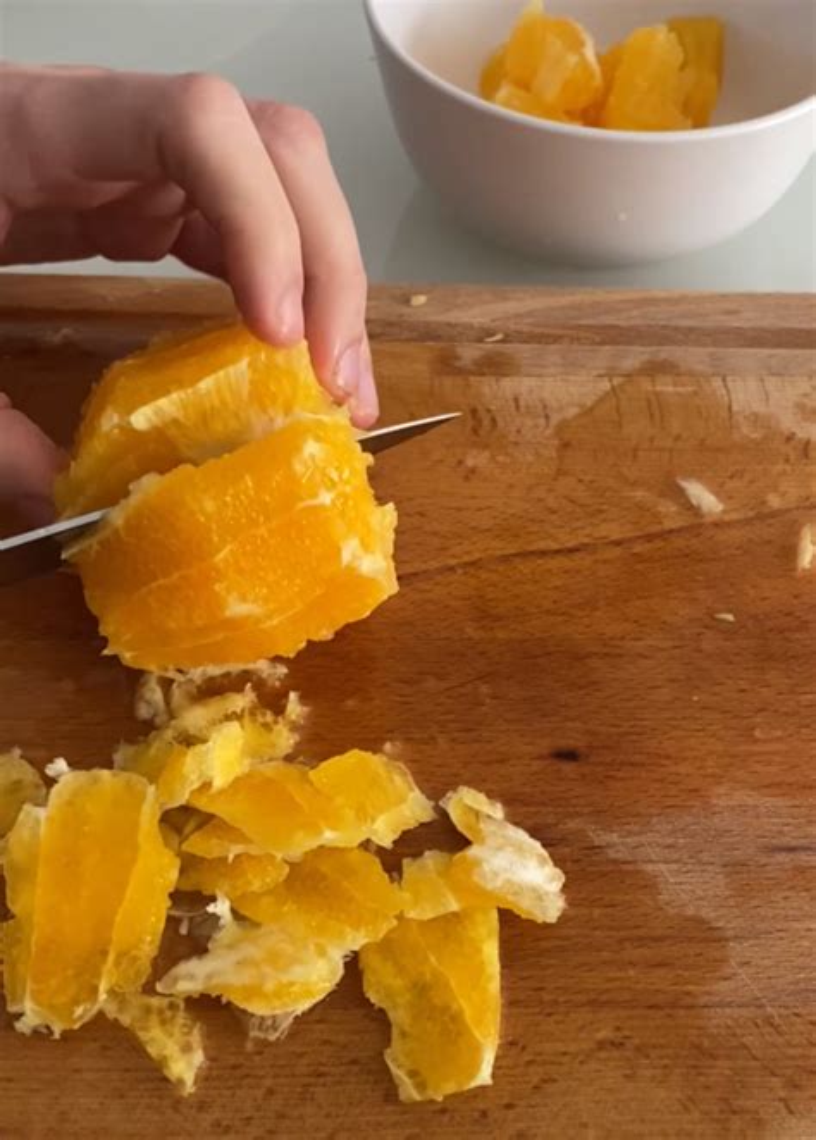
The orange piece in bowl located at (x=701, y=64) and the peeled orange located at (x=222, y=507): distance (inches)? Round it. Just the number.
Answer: 9
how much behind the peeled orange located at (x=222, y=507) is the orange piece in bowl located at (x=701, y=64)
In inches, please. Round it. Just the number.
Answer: 5
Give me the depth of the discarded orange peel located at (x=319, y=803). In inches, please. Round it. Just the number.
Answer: 18
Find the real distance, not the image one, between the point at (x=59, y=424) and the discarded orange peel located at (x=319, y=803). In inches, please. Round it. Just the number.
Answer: 5
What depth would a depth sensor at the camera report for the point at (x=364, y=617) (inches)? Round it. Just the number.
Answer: 20
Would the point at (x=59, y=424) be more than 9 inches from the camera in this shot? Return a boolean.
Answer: true
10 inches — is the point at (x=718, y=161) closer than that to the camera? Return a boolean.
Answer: false
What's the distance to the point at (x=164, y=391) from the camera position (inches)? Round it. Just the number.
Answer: 18
